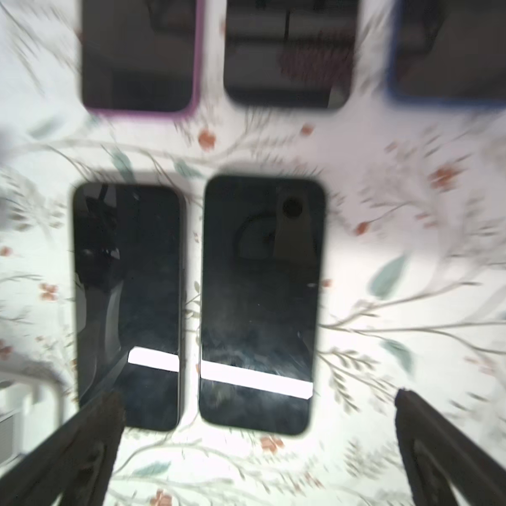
<question>If a scanner swept across the photo starting from its left edge, which would it reach first, the pink-edged phone at (x=140, y=36) or the glossy black slab phone at (x=292, y=39)?
1: the pink-edged phone
2: the glossy black slab phone</question>
<answer>1: the pink-edged phone</answer>
<question>If the box drawn around the glossy black slab phone at (x=292, y=39) is expanded until it covers the pink-edged phone at (x=140, y=36) too, which vertical edge of the box stays where it was, the left or right one?
1: left
2: right</question>
<answer>2: right</answer>
